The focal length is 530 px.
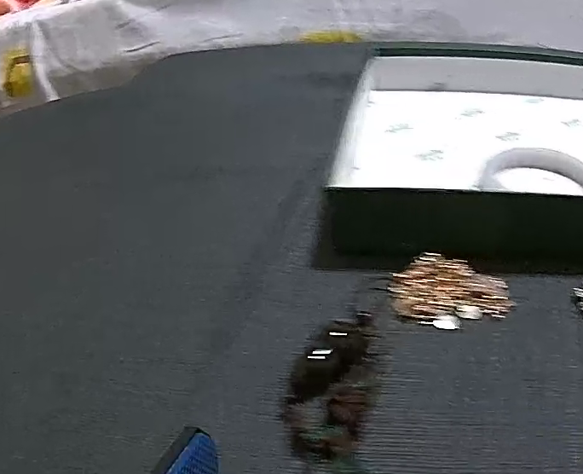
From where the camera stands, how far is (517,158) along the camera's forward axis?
279 millimetres

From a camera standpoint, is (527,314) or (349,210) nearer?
(527,314)

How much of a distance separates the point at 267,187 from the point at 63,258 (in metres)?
0.12

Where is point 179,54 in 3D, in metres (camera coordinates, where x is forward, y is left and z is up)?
(0.653, 0.155, 0.238)

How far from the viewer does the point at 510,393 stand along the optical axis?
0.16 metres

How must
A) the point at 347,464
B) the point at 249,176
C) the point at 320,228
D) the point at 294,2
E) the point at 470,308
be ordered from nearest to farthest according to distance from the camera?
the point at 347,464 → the point at 470,308 → the point at 320,228 → the point at 249,176 → the point at 294,2

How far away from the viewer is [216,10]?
66.1cm

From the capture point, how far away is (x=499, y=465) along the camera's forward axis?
143 millimetres

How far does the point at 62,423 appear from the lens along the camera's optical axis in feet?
0.60

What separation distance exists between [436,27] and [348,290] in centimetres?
46.9

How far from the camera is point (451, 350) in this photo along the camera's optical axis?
184 millimetres

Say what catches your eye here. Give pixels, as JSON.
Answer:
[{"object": "dark bead necklace", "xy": [330, 407]}, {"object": "white bangle", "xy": [541, 161]}]

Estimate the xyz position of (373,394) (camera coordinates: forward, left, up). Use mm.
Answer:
(173, -27, -54)

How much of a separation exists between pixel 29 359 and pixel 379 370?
15.6 centimetres

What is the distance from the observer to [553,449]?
0.469ft

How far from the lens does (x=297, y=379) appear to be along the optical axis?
17.6cm

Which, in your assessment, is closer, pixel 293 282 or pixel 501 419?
pixel 501 419
